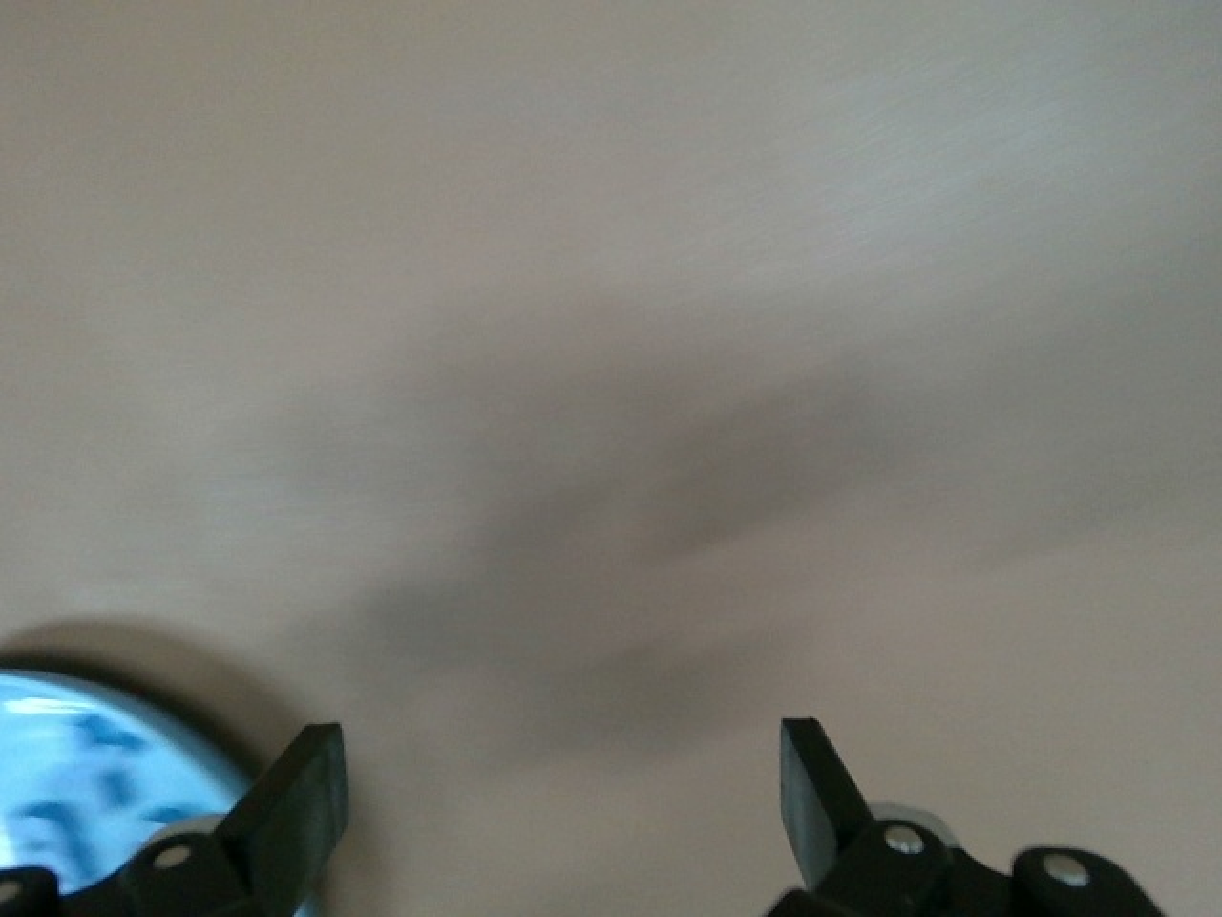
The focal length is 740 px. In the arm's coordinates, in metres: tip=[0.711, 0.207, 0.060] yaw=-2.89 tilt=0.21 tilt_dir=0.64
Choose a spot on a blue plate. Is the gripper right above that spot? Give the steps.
Blue plate: pixel (96, 717)
Going straight down, the gripper lands at: (619, 615)
Offset right in the picture ≈ -0.176 m
Offset up in the picture ≈ -0.041 m
Picture right, in the arm's axes = (cos(yaw), sin(yaw)) = (cos(-2.89), sin(-2.89)) = (-0.969, -0.249)
Picture up, in the arm's axes = (-sin(yaw), cos(yaw)) = (0.249, -0.969)
Move = offset right × picture right + offset up × picture up = -0.176 × (-0.969, -0.249) + (-0.041) × (0.249, -0.969) = (0.160, 0.084) m
New position = tip + move = (0.711, 0.207) + (0.160, 0.084) = (0.871, 0.291) m
Distance to move = √(0.160² + 0.084²) = 0.181 m
Lined up (within 0.02 m)? 0.181 ≥ 0.02, so no
